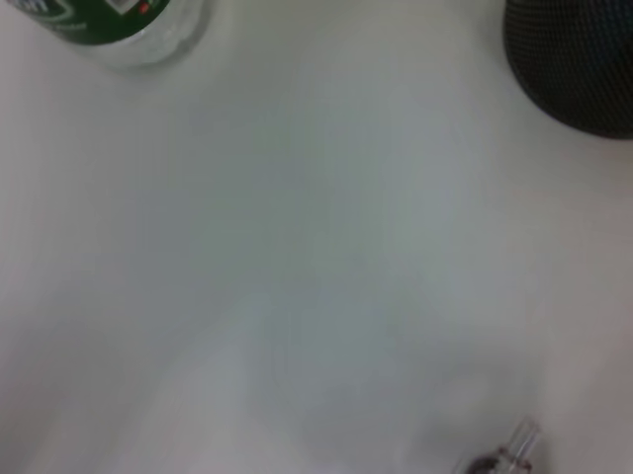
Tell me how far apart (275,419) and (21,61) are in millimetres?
172

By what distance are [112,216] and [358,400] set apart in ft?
0.37

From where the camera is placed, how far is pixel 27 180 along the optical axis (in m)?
0.23

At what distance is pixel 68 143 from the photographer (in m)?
0.23

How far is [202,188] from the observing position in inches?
8.67

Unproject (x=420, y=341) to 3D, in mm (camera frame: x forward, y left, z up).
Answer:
(200, -33, -34)

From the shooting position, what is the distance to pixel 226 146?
22.1 centimetres

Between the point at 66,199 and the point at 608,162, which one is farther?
the point at 66,199

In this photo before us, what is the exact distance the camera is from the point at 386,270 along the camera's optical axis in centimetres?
20.5

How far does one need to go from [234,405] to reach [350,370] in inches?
1.67

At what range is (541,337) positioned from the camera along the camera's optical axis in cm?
19.4

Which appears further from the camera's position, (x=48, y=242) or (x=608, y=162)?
(x=48, y=242)

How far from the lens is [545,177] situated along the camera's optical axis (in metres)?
0.20

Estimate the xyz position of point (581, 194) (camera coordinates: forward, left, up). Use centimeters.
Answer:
(19.7, -8.4, 1.5)

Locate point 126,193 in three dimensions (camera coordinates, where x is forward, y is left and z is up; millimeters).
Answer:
(225, 74, 17)

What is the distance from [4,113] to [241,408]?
149mm

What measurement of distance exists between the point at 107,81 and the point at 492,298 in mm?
164

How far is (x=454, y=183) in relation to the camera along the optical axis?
205mm

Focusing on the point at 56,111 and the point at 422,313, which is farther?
the point at 56,111

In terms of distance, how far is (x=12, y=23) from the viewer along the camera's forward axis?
24.7 cm

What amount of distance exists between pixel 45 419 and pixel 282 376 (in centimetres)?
9.0
